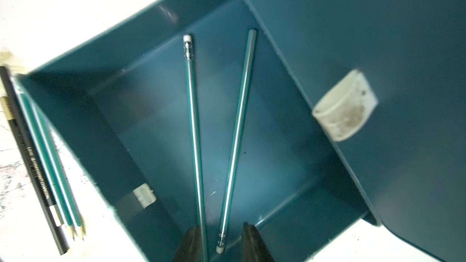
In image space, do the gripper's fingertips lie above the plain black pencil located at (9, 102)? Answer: no
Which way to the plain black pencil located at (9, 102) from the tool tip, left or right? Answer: left
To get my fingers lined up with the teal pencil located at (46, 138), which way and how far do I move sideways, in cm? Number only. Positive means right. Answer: -19.6
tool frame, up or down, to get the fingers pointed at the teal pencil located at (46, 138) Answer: down
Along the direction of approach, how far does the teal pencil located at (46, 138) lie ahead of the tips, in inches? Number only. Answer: 4.9
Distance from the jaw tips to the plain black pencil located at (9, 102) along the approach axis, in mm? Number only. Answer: 137
